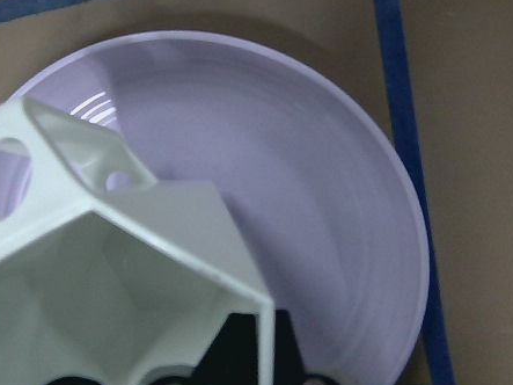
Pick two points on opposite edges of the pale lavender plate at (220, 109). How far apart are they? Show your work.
Actual span ≈ 16.2 cm
Edge pixels: (119, 38), (421, 318)
Span in pixels = sqrt((421 - 119)^2 + (318 - 38)^2) = 412 px
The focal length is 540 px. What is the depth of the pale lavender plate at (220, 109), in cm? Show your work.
Distance from the camera = focal length * actual span / span in pixels = 540 * 16.2 / 412 = 21.2 cm
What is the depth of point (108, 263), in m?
0.21
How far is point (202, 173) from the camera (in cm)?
23.5
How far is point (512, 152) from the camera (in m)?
0.22
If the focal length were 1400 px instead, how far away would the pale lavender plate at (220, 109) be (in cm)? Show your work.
Distance from the camera = focal length * actual span / span in pixels = 1400 * 16.2 / 412 = 55.0 cm
